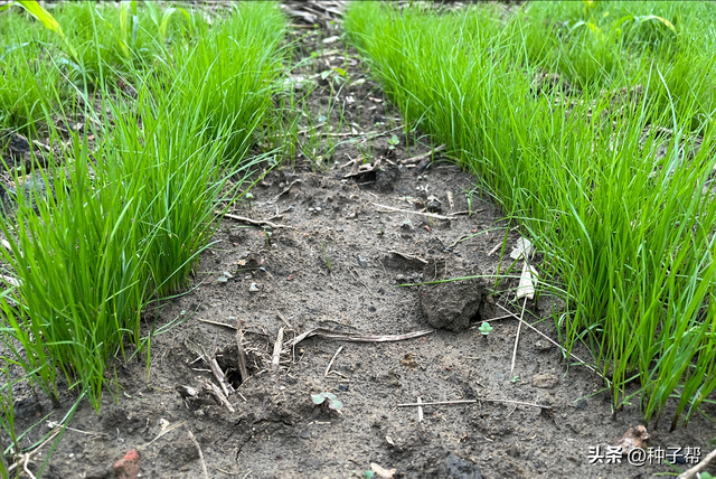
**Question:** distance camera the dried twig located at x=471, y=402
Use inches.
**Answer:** Roughly 20.0 in.

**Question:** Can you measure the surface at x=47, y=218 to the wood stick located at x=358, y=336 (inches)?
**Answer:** Just about 8.1 in.

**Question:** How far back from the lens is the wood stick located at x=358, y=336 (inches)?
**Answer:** Maybe 21.9 in.

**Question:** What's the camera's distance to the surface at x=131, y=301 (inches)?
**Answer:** 20.0 in, roughly.

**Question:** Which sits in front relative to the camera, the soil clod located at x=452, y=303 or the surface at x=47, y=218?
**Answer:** The surface at x=47, y=218 is closer.

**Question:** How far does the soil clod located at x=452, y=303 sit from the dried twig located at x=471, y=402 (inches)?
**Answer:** Roughly 2.9 in in a straight line.

